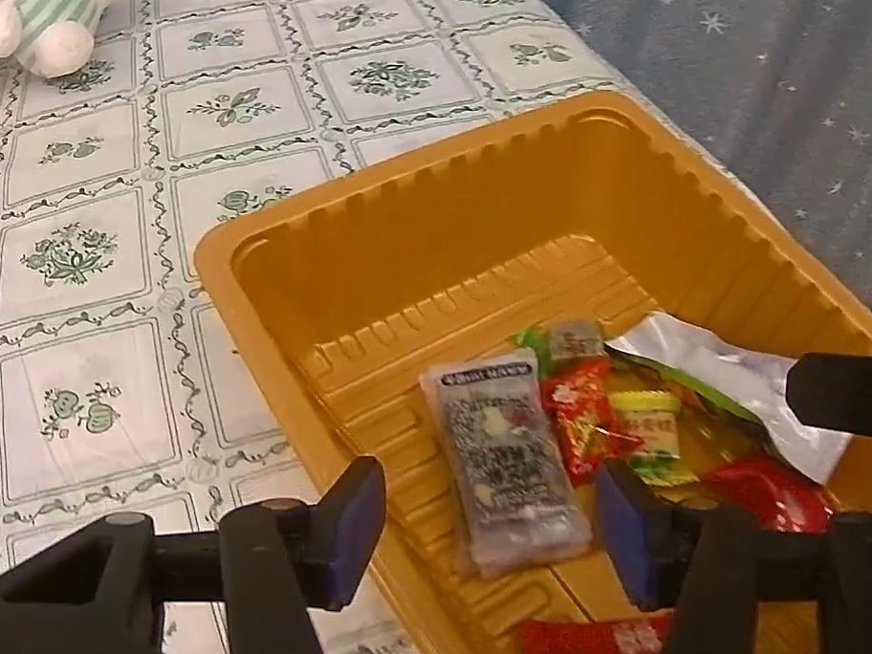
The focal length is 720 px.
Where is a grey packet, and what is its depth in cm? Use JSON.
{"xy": [508, 459], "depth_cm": 25.4}
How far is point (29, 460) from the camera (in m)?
0.246
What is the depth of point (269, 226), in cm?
25.8
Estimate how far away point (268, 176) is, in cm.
35.7
